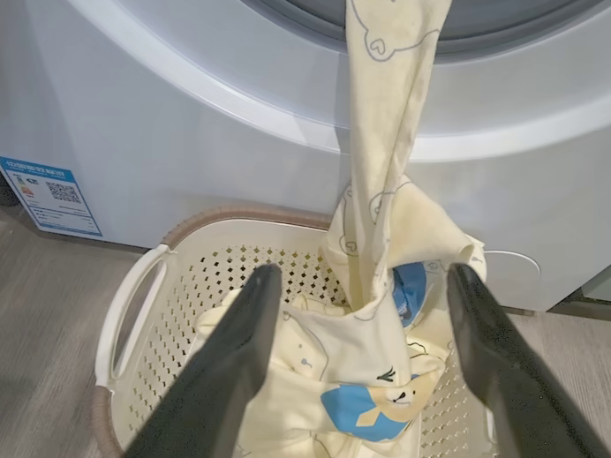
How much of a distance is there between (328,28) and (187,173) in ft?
0.600

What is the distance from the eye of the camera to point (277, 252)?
440 mm

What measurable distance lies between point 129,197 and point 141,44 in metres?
0.178

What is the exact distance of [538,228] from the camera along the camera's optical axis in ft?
1.222

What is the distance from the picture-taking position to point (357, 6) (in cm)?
25.3

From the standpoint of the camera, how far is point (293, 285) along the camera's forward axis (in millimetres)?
461

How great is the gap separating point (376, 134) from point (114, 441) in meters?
0.259

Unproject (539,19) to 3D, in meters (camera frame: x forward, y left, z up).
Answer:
(0.240, -0.142, 0.128)

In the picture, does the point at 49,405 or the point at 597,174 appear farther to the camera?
the point at 49,405

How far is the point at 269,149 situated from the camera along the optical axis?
348 mm

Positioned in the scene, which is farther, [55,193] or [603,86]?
[55,193]

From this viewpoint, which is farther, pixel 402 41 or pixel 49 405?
pixel 49 405

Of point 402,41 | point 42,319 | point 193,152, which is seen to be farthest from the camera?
point 42,319

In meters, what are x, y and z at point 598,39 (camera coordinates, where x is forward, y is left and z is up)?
(0.242, -0.183, 0.120)

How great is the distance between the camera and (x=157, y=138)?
35.9cm

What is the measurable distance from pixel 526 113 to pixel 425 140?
0.254 feet

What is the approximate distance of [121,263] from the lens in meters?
0.536

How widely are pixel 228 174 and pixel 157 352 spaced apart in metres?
0.161

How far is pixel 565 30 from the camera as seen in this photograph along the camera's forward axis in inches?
9.55

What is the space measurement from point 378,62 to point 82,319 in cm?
41.7

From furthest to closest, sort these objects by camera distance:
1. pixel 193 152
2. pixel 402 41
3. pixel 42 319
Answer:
1. pixel 42 319
2. pixel 193 152
3. pixel 402 41

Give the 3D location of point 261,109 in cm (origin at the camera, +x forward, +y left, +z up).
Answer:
(32.9, 3.3, 8.9)

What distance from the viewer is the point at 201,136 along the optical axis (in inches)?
13.70
